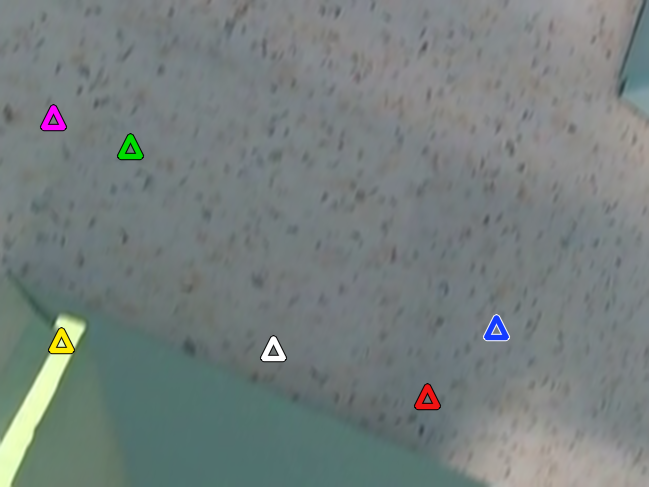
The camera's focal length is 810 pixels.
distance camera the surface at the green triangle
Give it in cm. around 21.2 cm
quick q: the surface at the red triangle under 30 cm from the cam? yes
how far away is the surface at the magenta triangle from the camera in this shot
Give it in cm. around 20.3 cm
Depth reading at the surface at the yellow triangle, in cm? around 18.0 cm
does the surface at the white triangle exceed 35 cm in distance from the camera no
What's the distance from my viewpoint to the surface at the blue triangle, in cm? around 26.7 cm
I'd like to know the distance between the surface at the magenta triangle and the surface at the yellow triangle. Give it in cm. around 5.7 cm
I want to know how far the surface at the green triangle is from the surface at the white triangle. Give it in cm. around 6.7 cm
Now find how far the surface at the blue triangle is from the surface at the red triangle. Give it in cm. around 3.4 cm
